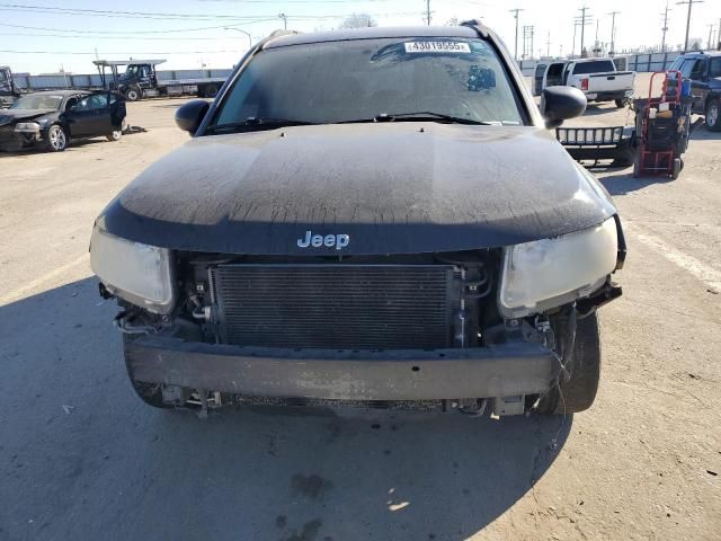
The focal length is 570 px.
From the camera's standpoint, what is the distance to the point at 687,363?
343 centimetres

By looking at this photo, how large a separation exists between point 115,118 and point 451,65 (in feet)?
54.2

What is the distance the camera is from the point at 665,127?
8930mm

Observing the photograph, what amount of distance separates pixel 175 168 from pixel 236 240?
0.81 m

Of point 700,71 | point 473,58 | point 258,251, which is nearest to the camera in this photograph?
point 258,251

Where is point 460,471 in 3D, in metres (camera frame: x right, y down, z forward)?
(0.45, 0.91, 2.60)

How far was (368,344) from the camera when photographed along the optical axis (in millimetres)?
2277

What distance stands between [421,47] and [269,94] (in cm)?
97

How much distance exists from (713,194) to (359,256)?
7645 millimetres

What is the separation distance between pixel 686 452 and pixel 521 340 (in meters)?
1.19

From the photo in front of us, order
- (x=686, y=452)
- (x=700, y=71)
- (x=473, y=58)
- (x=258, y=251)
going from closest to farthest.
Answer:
(x=258, y=251) < (x=686, y=452) < (x=473, y=58) < (x=700, y=71)

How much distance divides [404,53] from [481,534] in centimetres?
268

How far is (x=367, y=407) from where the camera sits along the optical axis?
2420 mm

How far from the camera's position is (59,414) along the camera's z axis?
3152 millimetres

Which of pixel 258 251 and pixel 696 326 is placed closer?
pixel 258 251

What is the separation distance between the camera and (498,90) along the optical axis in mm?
3258

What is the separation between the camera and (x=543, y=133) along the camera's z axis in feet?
9.47

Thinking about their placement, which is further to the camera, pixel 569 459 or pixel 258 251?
pixel 569 459

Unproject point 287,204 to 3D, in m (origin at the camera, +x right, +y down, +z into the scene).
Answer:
(-0.27, -0.24, 2.13)

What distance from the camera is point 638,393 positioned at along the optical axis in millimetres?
3137

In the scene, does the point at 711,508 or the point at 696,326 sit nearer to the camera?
the point at 711,508

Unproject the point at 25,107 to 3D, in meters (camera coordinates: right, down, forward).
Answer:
(-9.20, -4.47, 15.77)

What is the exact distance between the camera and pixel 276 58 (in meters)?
3.76
